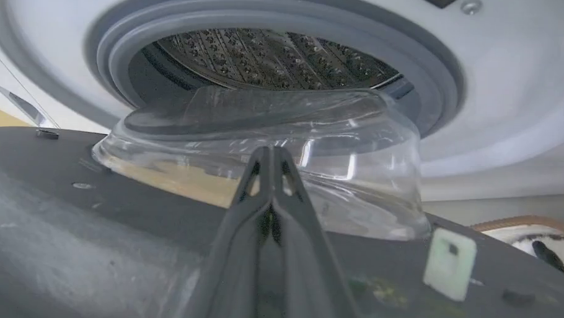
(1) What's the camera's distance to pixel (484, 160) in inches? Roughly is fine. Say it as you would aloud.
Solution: thirteen inches
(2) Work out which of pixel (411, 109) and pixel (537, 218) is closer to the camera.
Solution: pixel (411, 109)
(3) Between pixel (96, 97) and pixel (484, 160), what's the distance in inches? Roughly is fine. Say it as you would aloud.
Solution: seventeen inches
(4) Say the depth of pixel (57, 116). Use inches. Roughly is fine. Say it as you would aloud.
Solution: fourteen inches
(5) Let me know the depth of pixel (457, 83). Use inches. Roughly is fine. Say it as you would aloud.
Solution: nine inches
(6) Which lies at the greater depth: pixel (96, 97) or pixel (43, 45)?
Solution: pixel (96, 97)
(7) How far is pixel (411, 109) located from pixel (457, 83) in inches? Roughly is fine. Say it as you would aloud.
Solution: two inches
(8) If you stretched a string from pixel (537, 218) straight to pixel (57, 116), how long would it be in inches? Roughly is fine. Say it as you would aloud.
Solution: twenty-three inches
